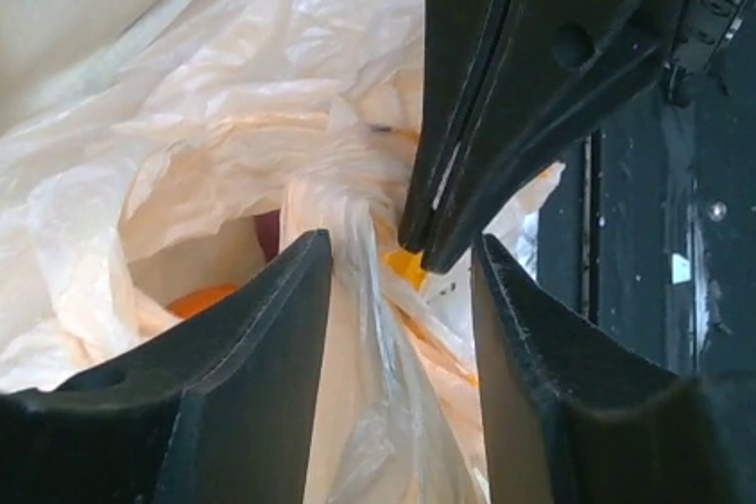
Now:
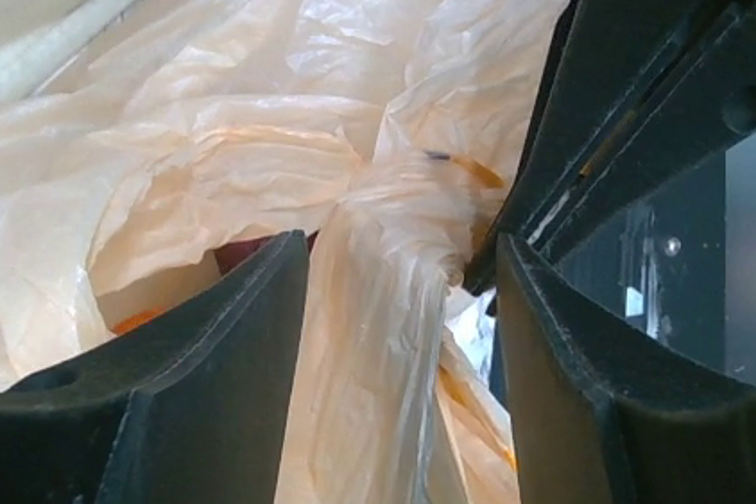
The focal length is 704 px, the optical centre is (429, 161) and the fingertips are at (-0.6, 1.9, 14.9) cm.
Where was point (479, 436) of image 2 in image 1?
[441, 366]
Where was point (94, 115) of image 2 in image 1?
[124, 113]
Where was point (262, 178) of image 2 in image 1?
[269, 158]
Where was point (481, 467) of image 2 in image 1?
[447, 389]
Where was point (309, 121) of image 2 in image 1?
[306, 103]
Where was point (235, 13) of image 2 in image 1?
[239, 15]
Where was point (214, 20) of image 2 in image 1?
[224, 24]
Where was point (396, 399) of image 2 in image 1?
[355, 315]
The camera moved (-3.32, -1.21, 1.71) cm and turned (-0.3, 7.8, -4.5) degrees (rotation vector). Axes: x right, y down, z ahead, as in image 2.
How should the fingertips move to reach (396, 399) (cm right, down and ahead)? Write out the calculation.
Same point in image 1: (355, 315)
Lens distortion: small
With the camera's turn undone = (355, 315) rotated by (0.3, -7.8, 4.5) degrees = (244, 305)
Shift in x = 244 - 396 = -152 px
Pixels from centre = 244 - 429 = -185 px
Depth = (focal length × move right - pixels from centre × move ahead) / shift = (704 × (-3.32) - (-185) × 1.71) / (-152) = (-2337.28 - (-316.35)) / (-152) = -2020.93 / (-152) = 13.3 cm
Right of the camera = (x - centre x) × depth / focal length = (396 - 429) × 13.3 / 704 = -0.6 cm
Down from the camera = (y - centre y) × depth / focal length = (399 - 161) × 13.3 / 704 = 4.5 cm
From the fingertips = (right, down, depth) - fingertips = (-0.6, 4.5, 13.3) - (-0.6, 1.9, 14.9) = (0.0, 2.6, -1.6) cm
Would closing now pinch that exact spot? maybe
